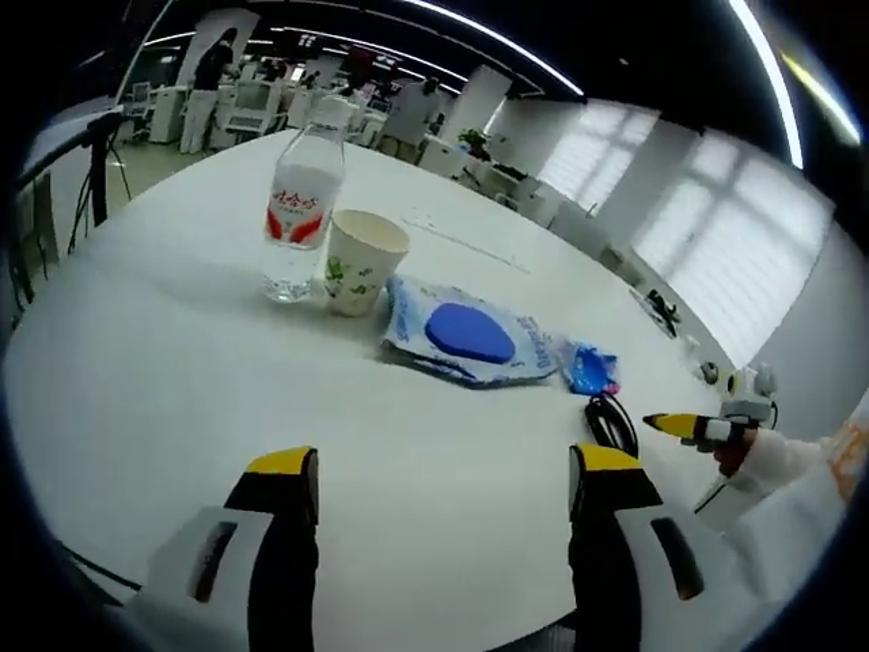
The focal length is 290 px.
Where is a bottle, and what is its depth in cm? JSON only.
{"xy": [308, 173], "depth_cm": 16.5}
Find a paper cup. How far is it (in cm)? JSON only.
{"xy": [367, 250], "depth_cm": 21.3}
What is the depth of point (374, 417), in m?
0.203
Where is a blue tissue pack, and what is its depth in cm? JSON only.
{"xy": [451, 333], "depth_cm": 29.7}
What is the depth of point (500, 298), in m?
0.445
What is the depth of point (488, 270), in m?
0.503
